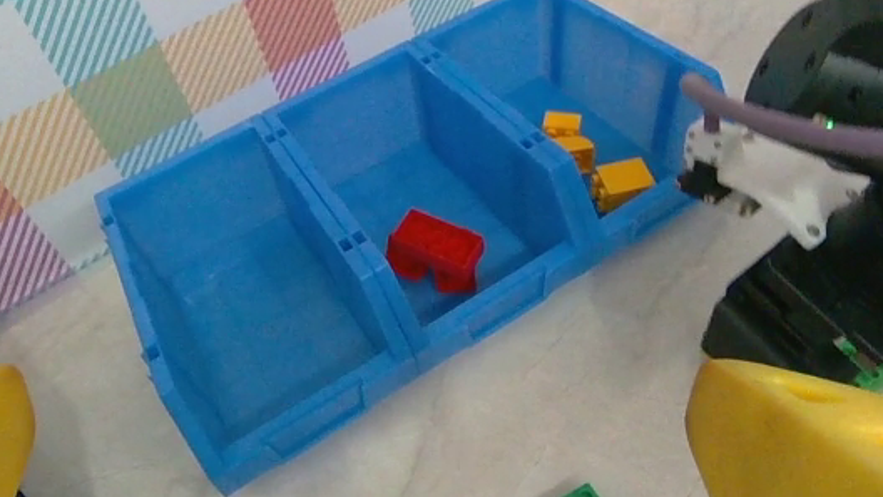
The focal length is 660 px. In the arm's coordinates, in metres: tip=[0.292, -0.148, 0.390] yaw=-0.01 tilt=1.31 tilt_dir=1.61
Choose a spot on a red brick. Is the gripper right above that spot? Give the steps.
Red brick: at (432, 246)
Where the gripper would land: below the image
Offset right in the image ≈ 0.002 m
Offset up in the image ≈ 0.284 m
Image right, in the arm's axes = (cos(yaw), sin(yaw)) = (cos(-0.01), sin(-0.01)) = (1.000, -0.010)
Image up, in the arm's axes = (-sin(yaw), cos(yaw)) = (0.010, 1.000)
Move = offset right * image right + offset up * image up = 0.002 * (1.000, -0.010) + 0.284 * (0.010, 1.000) = (0.005, 0.284) m
Target = tip + move = (0.292, -0.148) + (0.005, 0.284) = (0.297, 0.136) m
Distance to move = sqrt(0.005^2 + 0.284^2) = 0.284 m
Lined up (within 0.02 m)? 0.284 >= 0.02, so no
